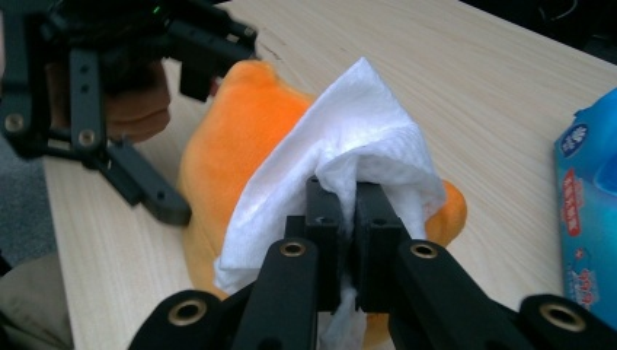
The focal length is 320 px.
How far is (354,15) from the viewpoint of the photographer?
0.473 meters

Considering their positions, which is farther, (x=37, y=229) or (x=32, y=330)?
(x=37, y=229)

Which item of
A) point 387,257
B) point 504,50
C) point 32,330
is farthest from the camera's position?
point 504,50

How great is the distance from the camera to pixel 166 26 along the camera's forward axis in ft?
0.559

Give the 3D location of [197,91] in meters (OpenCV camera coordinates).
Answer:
(-0.068, -0.051, 0.193)

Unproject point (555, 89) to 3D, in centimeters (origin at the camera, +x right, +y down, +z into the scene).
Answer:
(27.6, -9.5, 35.0)

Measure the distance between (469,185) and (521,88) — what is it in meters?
0.175

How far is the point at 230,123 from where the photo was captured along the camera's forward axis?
11.9cm

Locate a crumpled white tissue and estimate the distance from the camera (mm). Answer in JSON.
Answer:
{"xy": [349, 123], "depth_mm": 104}

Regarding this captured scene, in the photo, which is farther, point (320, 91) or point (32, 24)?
point (320, 91)

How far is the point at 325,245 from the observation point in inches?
2.93

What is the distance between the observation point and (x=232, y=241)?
3.70 inches

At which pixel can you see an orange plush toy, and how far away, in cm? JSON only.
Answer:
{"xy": [240, 118], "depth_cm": 12.0}

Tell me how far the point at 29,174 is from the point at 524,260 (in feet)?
4.983

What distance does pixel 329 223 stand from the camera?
0.243 feet

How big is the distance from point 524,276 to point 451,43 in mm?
323

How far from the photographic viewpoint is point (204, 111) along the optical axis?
32.7 centimetres

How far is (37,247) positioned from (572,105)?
1.330 metres

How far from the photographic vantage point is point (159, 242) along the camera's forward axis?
0.228 meters
